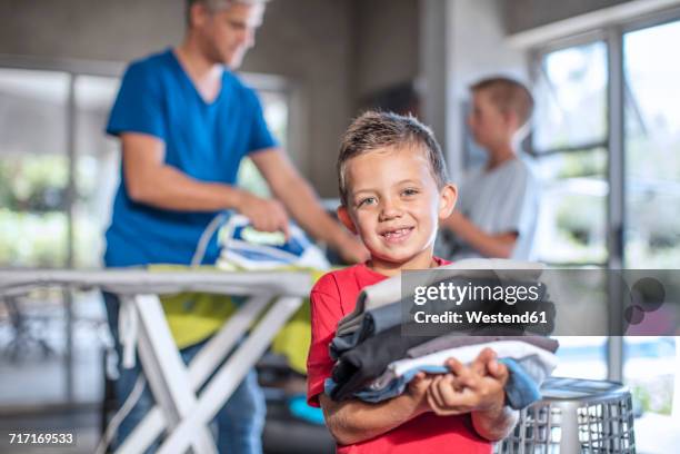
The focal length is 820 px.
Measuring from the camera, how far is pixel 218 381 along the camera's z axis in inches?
65.8

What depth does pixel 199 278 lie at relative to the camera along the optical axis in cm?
157

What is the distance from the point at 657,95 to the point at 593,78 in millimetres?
381

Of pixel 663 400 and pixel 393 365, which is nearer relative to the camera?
pixel 393 365

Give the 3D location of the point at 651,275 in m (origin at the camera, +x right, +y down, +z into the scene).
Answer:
(0.47, 0.07, 1.25)

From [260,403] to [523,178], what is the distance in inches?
35.8

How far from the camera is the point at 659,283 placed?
123 cm

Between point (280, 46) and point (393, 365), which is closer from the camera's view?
point (393, 365)

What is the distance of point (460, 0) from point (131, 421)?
2987 millimetres

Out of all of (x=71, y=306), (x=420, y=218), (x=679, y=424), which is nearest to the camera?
(x=420, y=218)

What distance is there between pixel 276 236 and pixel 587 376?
2.64ft

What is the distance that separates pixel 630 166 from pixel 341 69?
8.35 feet

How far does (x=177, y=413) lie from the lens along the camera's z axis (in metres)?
1.68

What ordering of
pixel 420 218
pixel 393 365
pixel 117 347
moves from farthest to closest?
pixel 117 347 → pixel 420 218 → pixel 393 365

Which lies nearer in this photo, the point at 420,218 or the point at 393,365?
the point at 393,365

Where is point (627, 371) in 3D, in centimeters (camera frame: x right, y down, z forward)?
(94, 47, 268)

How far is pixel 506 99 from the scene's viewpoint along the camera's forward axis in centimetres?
232

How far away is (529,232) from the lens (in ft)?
7.16

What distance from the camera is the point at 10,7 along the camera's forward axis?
15.9 ft

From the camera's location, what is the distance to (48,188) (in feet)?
16.8

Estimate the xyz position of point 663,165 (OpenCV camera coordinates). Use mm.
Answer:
(1330, -253, 3385)

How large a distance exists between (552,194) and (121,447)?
2.85m

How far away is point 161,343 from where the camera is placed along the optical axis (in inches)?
64.8
